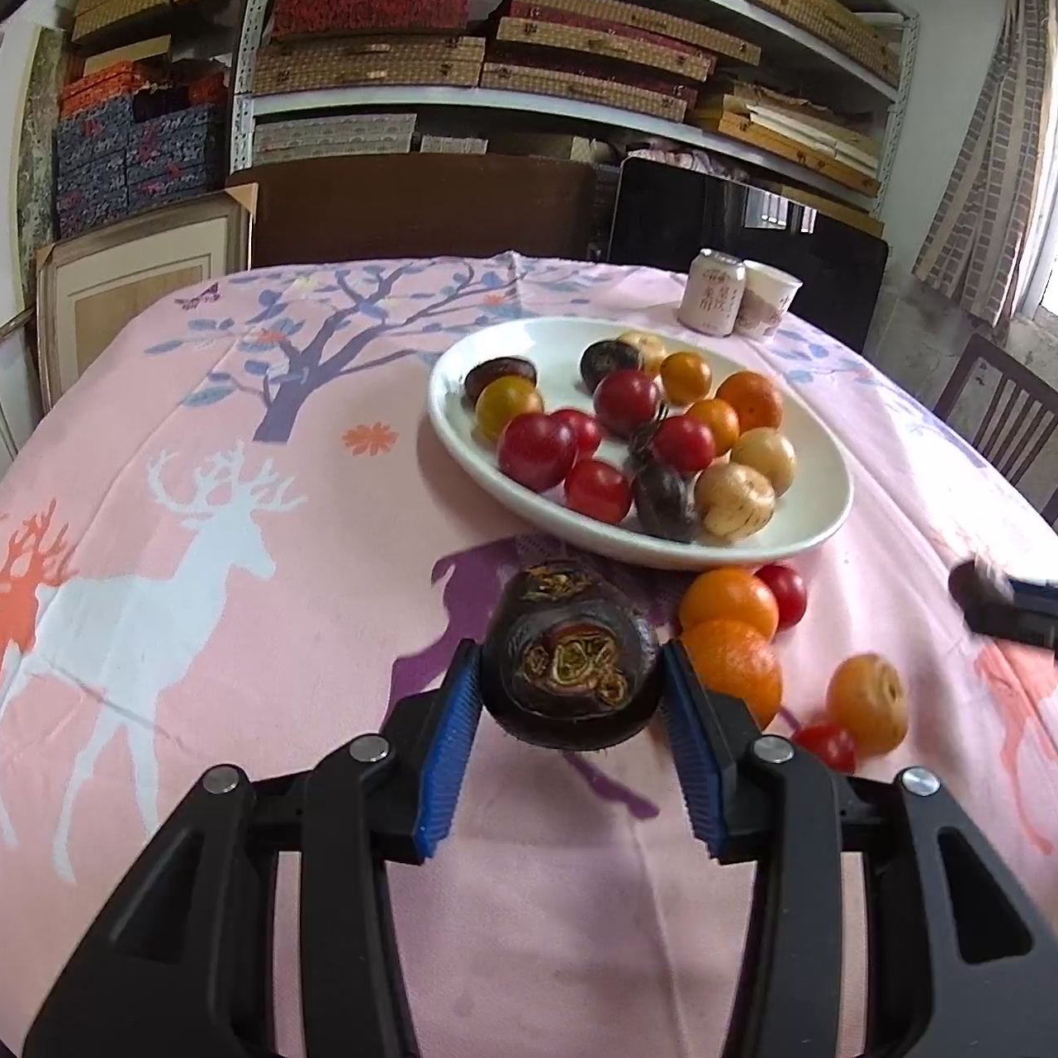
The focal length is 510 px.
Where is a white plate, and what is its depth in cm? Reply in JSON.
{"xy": [817, 504], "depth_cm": 26.9}
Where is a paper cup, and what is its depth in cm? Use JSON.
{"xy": [771, 287], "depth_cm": 49.5}
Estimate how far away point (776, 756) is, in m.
0.073
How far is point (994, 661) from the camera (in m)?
0.214
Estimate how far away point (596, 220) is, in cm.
112.0
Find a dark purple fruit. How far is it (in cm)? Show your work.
Pixel: (505, 366)
Edges: (464, 388), (532, 365)
Span in the image = sqrt((532 - 464)**2 + (388 - 365)**2) = 72 px
Actual span ~ 4.1 cm
Distance from the camera = focal length * actual span / span in the image = 510 * 4.1 / 72 = 29.0 cm
